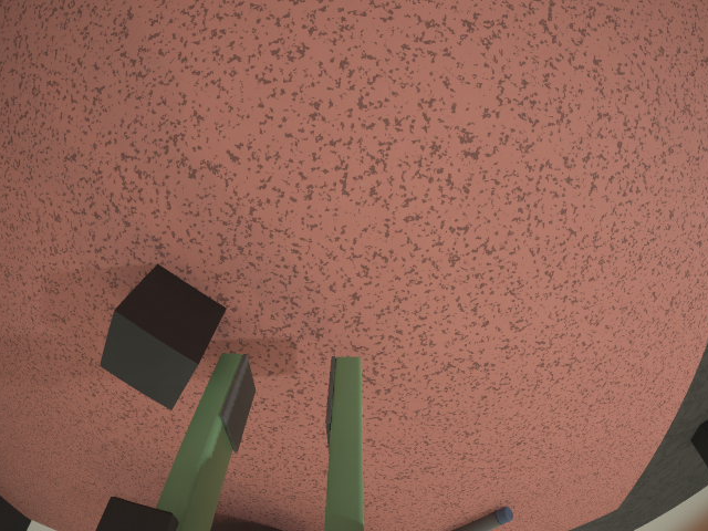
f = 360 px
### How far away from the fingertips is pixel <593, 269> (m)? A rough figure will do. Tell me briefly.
Measured from the fingertips, pixel <593, 269> is 0.13 meters away.

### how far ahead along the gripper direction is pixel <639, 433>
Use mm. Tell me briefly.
Depth-wise, along the approach, pixel <639, 433> lies in front of the fingers by 21 millimeters.

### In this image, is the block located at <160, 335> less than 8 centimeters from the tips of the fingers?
yes

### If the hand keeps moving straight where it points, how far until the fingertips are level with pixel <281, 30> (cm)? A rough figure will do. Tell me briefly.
Looking down the gripper's axis, the fingertips are behind pixel <281, 30> by 1 centimeter.

